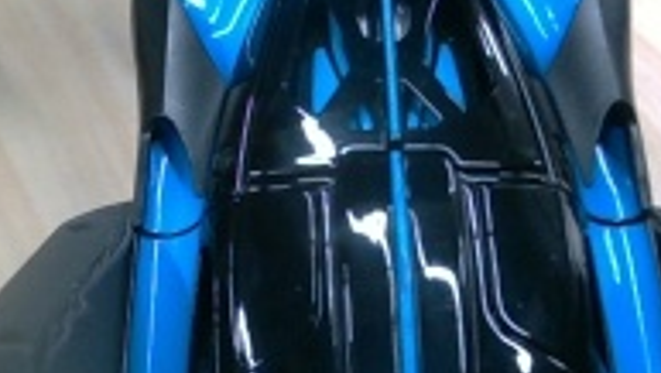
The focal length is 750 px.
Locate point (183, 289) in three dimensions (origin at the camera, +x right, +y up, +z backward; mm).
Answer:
(-16, -11, -81)

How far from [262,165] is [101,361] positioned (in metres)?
0.03

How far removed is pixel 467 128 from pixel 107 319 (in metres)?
0.04

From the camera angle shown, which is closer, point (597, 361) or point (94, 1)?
point (597, 361)

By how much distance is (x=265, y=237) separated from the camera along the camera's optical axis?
0.272 ft

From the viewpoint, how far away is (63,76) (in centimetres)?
24.1

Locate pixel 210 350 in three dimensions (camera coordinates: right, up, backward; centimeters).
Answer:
(-1.3, -1.8, -8.1)

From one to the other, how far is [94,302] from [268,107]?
0.03m

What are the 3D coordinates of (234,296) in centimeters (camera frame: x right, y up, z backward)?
(-1.1, -1.2, -8.2)

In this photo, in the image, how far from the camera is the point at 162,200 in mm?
83

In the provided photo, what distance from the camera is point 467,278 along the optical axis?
81 mm

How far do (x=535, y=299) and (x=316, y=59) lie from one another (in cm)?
3.7

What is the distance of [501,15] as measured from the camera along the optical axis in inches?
3.42

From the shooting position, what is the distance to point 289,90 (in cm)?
8.7

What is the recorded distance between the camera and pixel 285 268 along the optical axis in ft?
0.27

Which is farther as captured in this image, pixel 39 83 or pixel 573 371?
pixel 39 83

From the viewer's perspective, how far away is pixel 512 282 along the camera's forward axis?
0.08 meters

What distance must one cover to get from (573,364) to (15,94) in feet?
0.69

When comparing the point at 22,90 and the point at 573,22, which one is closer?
the point at 573,22

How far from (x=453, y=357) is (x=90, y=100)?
0.18m

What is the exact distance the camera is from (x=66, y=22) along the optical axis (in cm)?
25.3
